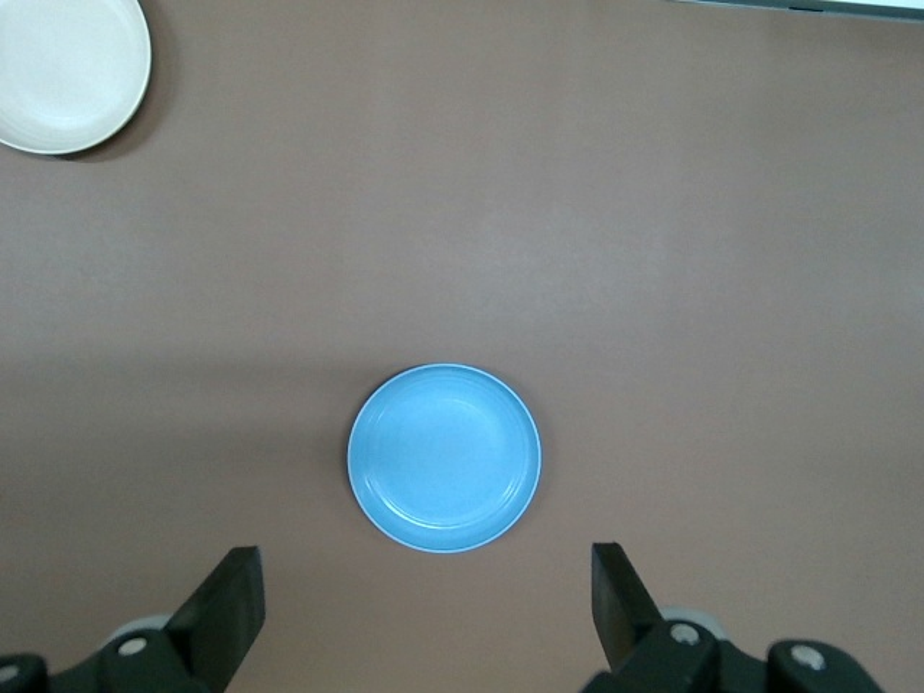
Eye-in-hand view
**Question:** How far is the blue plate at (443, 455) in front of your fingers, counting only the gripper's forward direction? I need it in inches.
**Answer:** 16.3 inches.

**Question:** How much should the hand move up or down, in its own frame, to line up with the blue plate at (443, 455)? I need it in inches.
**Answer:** Down 3.9 inches.

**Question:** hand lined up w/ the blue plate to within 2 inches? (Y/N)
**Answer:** N.

